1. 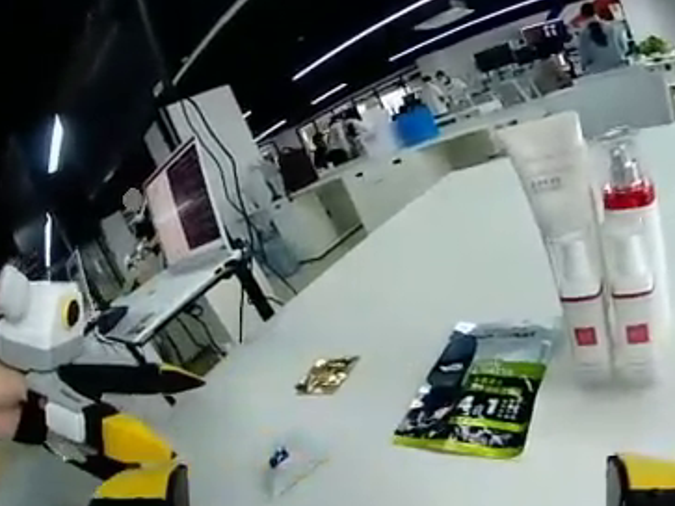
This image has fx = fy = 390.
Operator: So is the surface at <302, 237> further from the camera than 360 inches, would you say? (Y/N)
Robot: N
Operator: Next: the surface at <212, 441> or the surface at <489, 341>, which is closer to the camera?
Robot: the surface at <489, 341>
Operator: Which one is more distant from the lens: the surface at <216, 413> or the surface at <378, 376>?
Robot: the surface at <216, 413>
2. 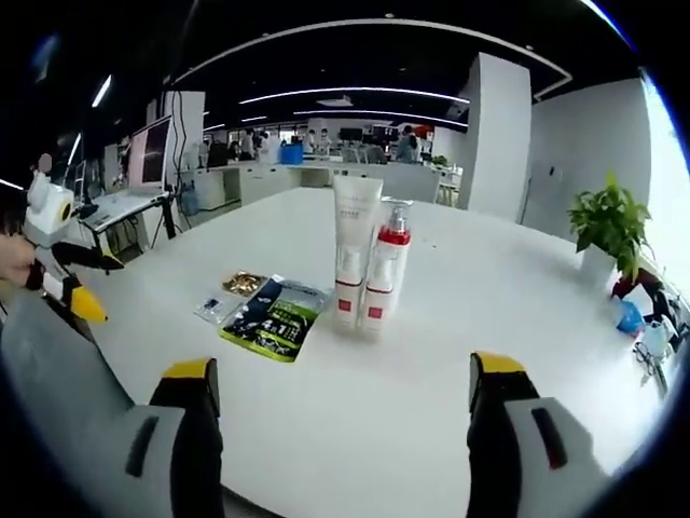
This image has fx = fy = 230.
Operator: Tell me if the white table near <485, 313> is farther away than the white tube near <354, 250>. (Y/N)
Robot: Y
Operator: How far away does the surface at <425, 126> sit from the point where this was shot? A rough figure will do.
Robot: 193 inches
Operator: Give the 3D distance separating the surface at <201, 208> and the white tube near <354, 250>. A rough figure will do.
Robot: 154 inches
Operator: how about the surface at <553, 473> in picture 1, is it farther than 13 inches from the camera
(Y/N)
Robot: N
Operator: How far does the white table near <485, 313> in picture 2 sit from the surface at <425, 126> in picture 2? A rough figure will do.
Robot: 238 inches
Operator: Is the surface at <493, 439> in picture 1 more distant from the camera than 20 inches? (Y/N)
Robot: N
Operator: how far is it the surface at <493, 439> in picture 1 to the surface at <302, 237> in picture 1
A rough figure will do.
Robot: 150 inches
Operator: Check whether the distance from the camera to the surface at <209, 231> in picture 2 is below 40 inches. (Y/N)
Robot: Y
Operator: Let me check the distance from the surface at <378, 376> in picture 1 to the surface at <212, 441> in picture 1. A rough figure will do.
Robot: 9 inches
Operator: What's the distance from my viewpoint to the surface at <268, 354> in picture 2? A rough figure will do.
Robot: 10 inches
